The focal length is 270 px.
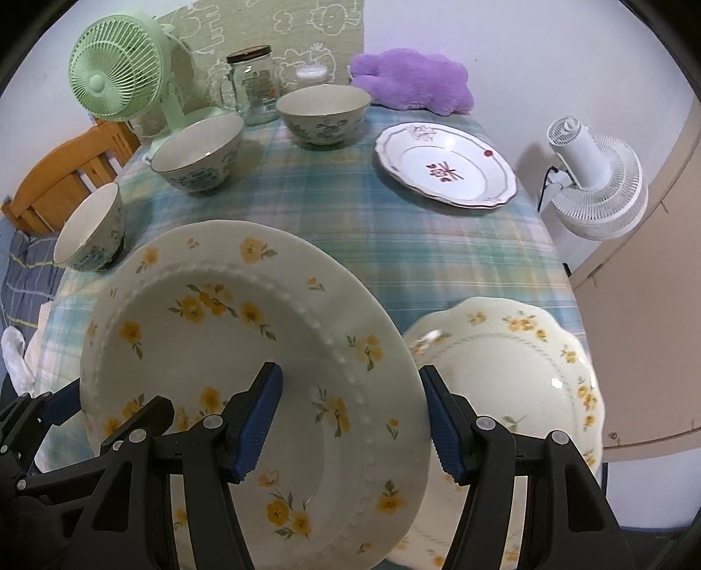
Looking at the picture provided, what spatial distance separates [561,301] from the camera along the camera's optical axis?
0.22 m

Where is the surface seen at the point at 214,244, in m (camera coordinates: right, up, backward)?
(-0.061, 0.019, -0.110)

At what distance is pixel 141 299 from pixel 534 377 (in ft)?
0.92

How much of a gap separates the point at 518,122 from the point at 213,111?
672 millimetres

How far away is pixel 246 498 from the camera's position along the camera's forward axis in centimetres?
9.4

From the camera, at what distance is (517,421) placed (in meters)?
0.17

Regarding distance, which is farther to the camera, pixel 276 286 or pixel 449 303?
pixel 449 303

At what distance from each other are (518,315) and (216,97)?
0.64 metres

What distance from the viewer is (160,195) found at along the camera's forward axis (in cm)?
30.2

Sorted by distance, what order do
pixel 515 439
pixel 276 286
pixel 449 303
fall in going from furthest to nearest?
pixel 449 303 > pixel 276 286 > pixel 515 439

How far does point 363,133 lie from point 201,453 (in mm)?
404

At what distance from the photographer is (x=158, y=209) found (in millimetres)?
286

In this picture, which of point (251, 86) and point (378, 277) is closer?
point (378, 277)

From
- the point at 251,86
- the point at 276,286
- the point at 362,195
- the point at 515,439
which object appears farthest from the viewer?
the point at 251,86

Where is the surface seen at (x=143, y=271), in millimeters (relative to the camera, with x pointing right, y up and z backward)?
(-106, 9, -109)

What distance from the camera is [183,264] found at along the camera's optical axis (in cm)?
11.0

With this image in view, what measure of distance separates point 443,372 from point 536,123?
2.192 ft

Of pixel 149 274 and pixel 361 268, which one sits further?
pixel 361 268

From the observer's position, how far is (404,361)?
93mm

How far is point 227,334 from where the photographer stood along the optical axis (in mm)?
121

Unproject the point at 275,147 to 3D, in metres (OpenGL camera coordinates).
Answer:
(-0.105, 0.197, -0.338)

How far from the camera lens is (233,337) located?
0.396 ft

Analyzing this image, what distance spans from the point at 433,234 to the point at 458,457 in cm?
22.3
